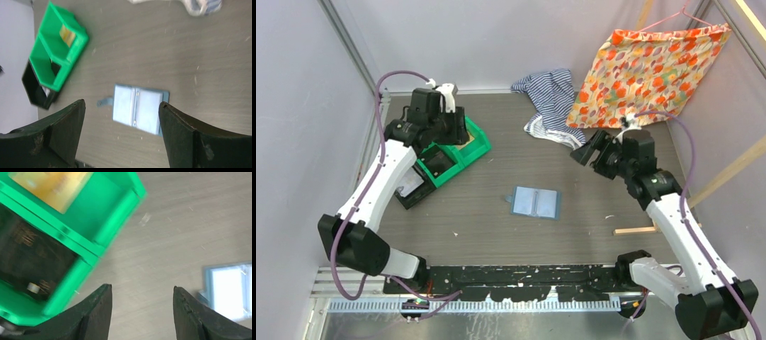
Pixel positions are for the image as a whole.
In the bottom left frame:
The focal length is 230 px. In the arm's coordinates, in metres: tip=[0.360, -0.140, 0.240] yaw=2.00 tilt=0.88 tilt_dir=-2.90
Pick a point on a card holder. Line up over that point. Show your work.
Card holder: at (243, 290)
Where the gripper would land: (113, 270)
Gap right in the image ≈ 0.232 m
Gap up in the image ≈ -0.040 m
Image right, in the arm's axes = (cos(yaw), sin(yaw)) = (cos(2.00), sin(2.00)) = (-0.416, 0.909)
Image up, in the arm's axes = (-sin(yaw), cos(yaw)) = (-0.909, -0.416)
Move = gap right × image right + gap up × image up = 0.232 × (-0.416, 0.909) + (-0.040) × (-0.909, -0.416) = (-0.060, 0.228) m
Goal = tip + move = (0.360, -0.140) + (-0.060, 0.228) = (0.300, 0.088) m
Length of the move = √((-0.060)² + 0.228²) = 0.236 m
Lined up already (within 0.02 m)? 0.236 ≥ 0.02, so no
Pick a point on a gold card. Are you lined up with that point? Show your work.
Gold card: at (52, 173)
Where the gripper would land: (113, 270)
Gap right in the image ≈ -0.091 m
Gap up in the image ≈ 0.143 m
Image right, in the arm's axes = (cos(yaw), sin(yaw)) = (cos(2.00), sin(2.00)) = (-0.416, 0.909)
Image up, in the arm's axes = (-sin(yaw), cos(yaw)) = (-0.909, -0.416)
Move = gap right × image right + gap up × image up = -0.091 × (-0.416, 0.909) + 0.143 × (-0.909, -0.416) = (-0.092, -0.142) m
Goal = tip + move = (0.360, -0.140) + (-0.092, -0.142) = (0.268, -0.282) m
Length of the move = √((-0.092)² + (-0.142)²) = 0.169 m
Lined up (within 0.02 m)? 0.169 ≥ 0.02, so no
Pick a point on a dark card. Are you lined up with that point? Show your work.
Dark card: at (21, 251)
Where the gripper would land: (113, 270)
Gap right in the image ≈ -0.134 m
Gap up in the image ≈ 0.028 m
Image right, in the arm's axes = (cos(yaw), sin(yaw)) = (cos(2.00), sin(2.00)) = (-0.416, 0.909)
Image up, in the arm's axes = (-sin(yaw), cos(yaw)) = (-0.909, -0.416)
Move = gap right × image right + gap up × image up = -0.134 × (-0.416, 0.909) + 0.028 × (-0.909, -0.416) = (0.030, -0.133) m
Goal = tip + move = (0.360, -0.140) + (0.030, -0.133) = (0.390, -0.273) m
Length of the move = √(0.030² + (-0.133)²) = 0.136 m
Lined up (within 0.02 m)? 0.136 ≥ 0.02, so no
